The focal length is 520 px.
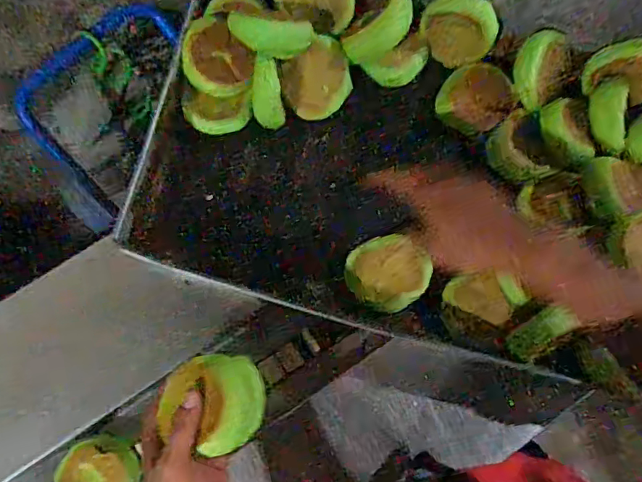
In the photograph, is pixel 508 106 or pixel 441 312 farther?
pixel 508 106

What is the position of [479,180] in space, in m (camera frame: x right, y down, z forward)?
(0.182, -0.069, 0.604)

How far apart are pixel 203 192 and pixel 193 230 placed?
0.05 m

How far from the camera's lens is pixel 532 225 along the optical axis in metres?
0.57

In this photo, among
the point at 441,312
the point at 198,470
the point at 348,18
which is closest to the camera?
the point at 198,470

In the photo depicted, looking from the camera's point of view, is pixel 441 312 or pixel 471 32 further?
pixel 471 32

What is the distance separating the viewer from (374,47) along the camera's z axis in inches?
24.35

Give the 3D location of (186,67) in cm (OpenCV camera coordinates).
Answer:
(-15.1, -19.3, 58.4)

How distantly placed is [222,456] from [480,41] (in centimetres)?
52.3

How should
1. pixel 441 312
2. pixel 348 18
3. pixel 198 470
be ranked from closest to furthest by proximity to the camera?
pixel 198 470
pixel 441 312
pixel 348 18

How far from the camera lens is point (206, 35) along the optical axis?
0.59 metres

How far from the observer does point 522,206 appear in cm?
58.0

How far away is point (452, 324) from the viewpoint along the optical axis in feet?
1.78

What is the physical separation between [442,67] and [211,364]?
437 mm

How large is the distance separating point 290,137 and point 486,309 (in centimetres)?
29.9

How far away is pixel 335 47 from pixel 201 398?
1.378 feet

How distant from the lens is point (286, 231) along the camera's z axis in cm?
58.6

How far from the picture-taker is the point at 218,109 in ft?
1.99

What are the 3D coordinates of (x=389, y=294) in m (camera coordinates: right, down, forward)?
(0.073, 0.058, 0.552)

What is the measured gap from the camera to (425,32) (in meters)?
0.62

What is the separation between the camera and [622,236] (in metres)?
0.52

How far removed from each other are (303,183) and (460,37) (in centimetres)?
24.7

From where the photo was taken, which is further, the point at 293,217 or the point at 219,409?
the point at 293,217
